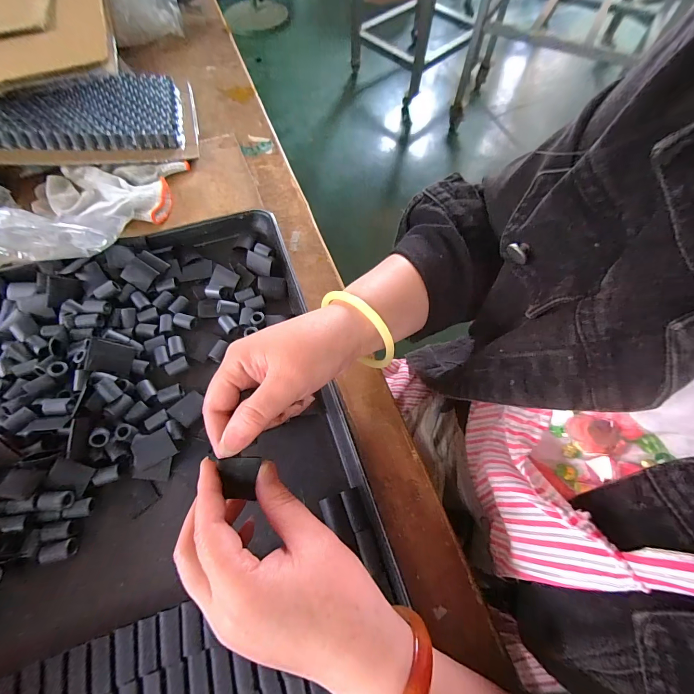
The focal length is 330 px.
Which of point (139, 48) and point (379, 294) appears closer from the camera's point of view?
point (379, 294)

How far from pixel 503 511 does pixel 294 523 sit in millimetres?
147

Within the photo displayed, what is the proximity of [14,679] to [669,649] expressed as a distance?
1.276ft

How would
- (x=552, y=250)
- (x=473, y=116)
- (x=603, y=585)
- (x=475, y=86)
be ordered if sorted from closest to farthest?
(x=603, y=585) < (x=552, y=250) < (x=473, y=116) < (x=475, y=86)

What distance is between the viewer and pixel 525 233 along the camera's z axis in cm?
22.0

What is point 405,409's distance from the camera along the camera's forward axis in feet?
1.410

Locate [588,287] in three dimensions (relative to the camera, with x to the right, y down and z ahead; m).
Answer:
(0.135, -0.034, 0.186)

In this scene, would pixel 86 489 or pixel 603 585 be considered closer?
pixel 603 585

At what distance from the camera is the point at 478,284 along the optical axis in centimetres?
28.9

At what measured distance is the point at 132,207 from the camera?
403 millimetres

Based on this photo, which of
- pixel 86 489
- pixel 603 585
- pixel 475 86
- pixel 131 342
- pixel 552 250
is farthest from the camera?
pixel 475 86

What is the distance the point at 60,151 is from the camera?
16.74 inches

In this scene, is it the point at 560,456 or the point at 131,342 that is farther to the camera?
the point at 131,342

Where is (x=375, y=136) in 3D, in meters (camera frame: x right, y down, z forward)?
(0.146, -1.068, 1.690)

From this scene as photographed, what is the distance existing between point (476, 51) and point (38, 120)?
2203mm

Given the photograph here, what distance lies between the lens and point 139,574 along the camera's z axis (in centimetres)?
26.1

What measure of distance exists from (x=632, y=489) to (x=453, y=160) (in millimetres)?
1825

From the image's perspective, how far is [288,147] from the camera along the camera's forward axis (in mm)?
1567

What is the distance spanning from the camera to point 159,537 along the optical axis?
272 mm

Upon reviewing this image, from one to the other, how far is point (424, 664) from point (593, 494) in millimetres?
127

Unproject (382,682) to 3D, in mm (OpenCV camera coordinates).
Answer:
(17, 163, 162)

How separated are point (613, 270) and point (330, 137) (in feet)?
5.747

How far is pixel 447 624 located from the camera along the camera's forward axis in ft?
0.856
